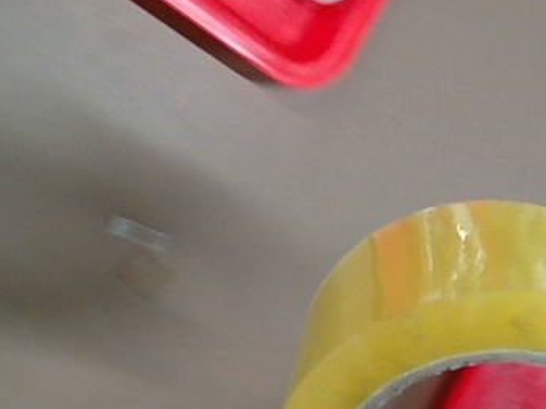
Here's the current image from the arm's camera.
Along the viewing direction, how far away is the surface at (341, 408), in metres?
~0.130 m
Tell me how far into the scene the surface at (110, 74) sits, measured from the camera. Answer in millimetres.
~340 mm
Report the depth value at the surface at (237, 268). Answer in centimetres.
~39.8 cm
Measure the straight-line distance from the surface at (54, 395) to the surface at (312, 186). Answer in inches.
~7.8 in
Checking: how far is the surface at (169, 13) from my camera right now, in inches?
~13.6 in
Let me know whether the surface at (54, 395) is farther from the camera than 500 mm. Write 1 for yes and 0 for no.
0
